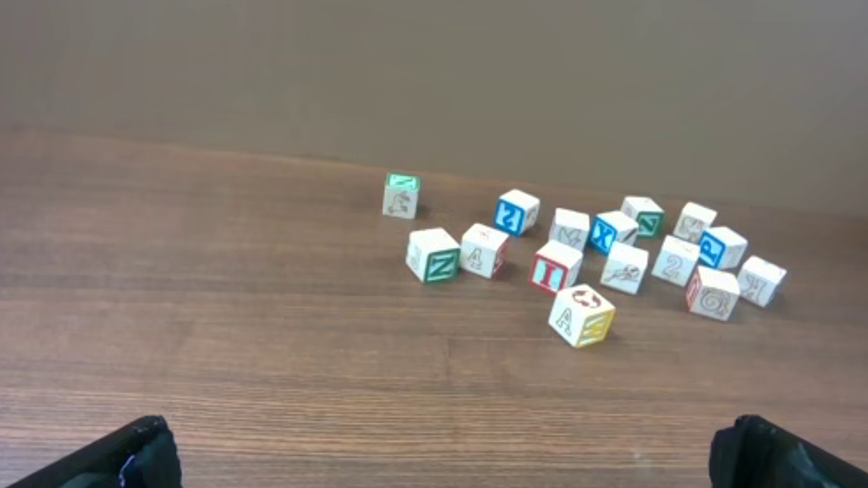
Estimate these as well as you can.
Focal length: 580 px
claw tip to the blue-marked cube located at (613, 228) distance - 44.2 centimeters.
